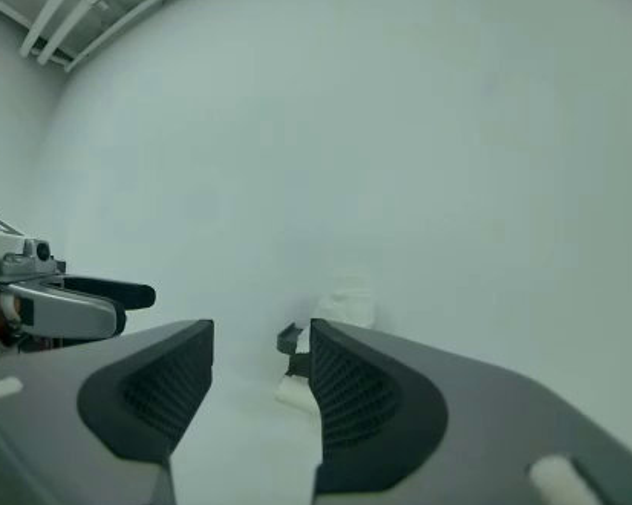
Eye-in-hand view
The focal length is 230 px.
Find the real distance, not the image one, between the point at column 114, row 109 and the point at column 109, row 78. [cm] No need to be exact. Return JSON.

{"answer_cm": 37}

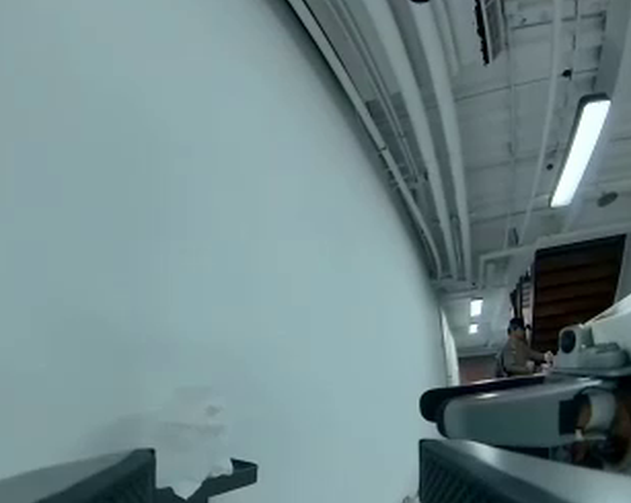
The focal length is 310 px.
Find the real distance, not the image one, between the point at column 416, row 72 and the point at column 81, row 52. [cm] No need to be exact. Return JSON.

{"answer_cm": 151}

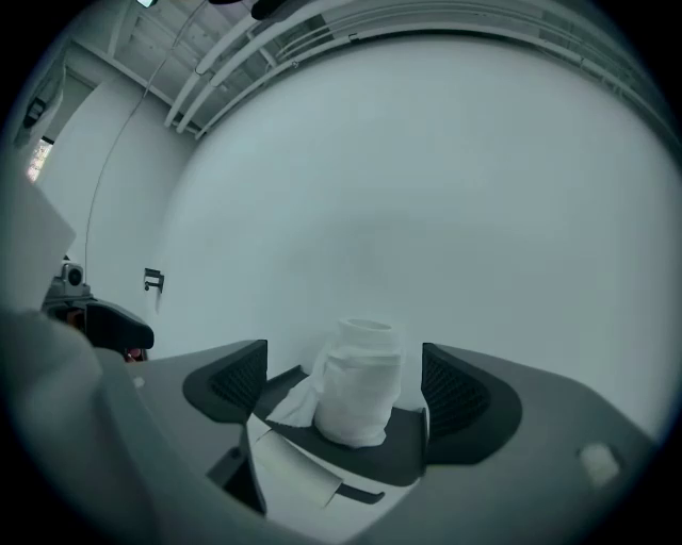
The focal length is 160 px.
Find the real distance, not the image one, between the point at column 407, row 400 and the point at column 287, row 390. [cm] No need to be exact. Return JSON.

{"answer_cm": 13}

